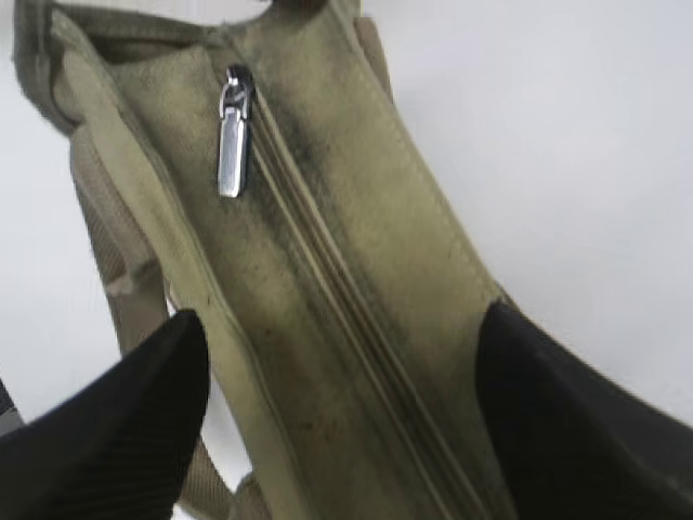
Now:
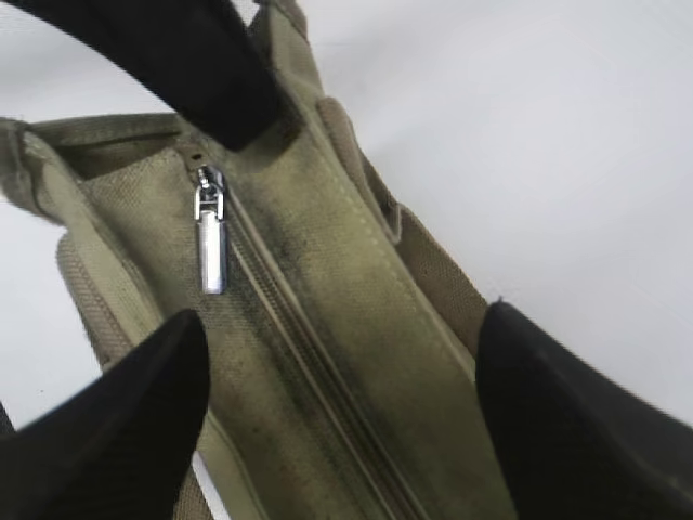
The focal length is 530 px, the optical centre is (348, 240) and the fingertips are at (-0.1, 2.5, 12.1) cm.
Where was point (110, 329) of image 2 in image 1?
[125, 224]
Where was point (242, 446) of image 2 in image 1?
[255, 342]
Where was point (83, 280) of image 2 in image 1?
[99, 173]
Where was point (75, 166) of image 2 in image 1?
[101, 51]
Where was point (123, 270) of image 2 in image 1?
[146, 159]
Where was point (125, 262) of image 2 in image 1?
[148, 151]
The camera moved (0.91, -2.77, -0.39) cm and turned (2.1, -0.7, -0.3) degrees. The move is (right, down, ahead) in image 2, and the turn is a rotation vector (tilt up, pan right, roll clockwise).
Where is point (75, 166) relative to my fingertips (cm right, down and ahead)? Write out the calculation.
Same point in image 1: (101, 51)
Lens distortion: small
With the camera's turn undone = (101, 51) rotated by (-2.1, 0.7, 0.3) degrees = (113, 72)
Parallax in y = 72 - 166 = -94 px
Pixels from centre = 72 - 240 = -168 px
Depth = (focal length * move down - pixels from centre * move ahead) / parallax = (530 * (-2.77) - (-168) * (-0.39)) / (-94) = (-1468.1 - 65.52) / (-94) = -1533.62 / (-94) = 16.3 cm
Right of the camera = (x - centre x) * depth / focal length = (75 - 348) * 16.3 / 530 = -8.4 cm
Down from the camera = (y - centre y) * depth / focal length = (166 - 240) * 16.3 / 530 = -2.3 cm
Offset = (right, down, depth) - fingertips = (-8.4, -2.3, 16.3) - (-0.1, 2.5, 12.1) = (-8.3, -4.8, 4.2) cm
Between the fingers? no
